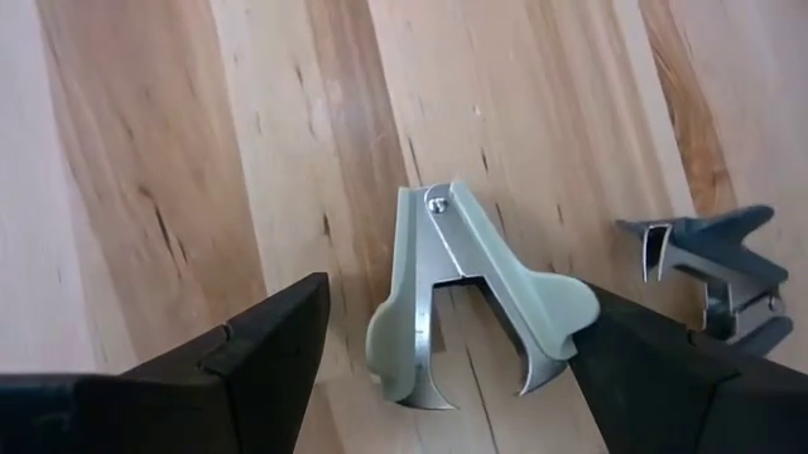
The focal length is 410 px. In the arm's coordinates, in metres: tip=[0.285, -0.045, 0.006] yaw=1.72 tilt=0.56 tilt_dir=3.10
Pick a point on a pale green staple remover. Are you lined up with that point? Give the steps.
Pale green staple remover: pixel (503, 267)
Where the gripper would land: (439, 302)
Offset right in the picture ≈ 0.011 m
Offset up in the picture ≈ 0.007 m
Picture right, in the arm's axes = (cos(yaw), sin(yaw)) = (cos(1.72), sin(1.72)) = (-0.149, 0.989)
Picture up, in the arm's axes = (-sin(yaw), cos(yaw)) = (-0.989, -0.149)
Move = offset right × picture right + offset up × picture up = 0.011 × (-0.149, 0.989) + 0.007 × (-0.989, -0.149) = (-0.009, 0.010) m
New position = tip + move = (0.285, -0.045) + (-0.009, 0.010) = (0.276, -0.035) m
Distance to move = √((-0.009)² + 0.010²) = 0.013 m
Lined up (within 0.02 m)? 0.013 < 0.02, so yes
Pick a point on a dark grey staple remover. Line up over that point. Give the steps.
Dark grey staple remover: pixel (713, 273)
Where the gripper would land: (439, 302)
Offset right in the picture ≈ 0.070 m
Offset up in the picture ≈ 0.007 m
Picture right, in the arm's axes = (cos(yaw), sin(yaw)) = (cos(1.72), sin(1.72)) = (-0.149, 0.989)
Picture up, in the arm's axes = (-sin(yaw), cos(yaw)) = (-0.989, -0.149)
Move = offset right × picture right + offset up × picture up = 0.070 × (-0.149, 0.989) + 0.007 × (-0.989, -0.149) = (-0.017, 0.068) m
New position = tip + move = (0.285, -0.045) + (-0.017, 0.068) = (0.268, 0.023) m
Distance to move = √((-0.017)² + 0.068²) = 0.070 m
Lined up already (within 0.02 m)? 0.070 ≥ 0.02, so no
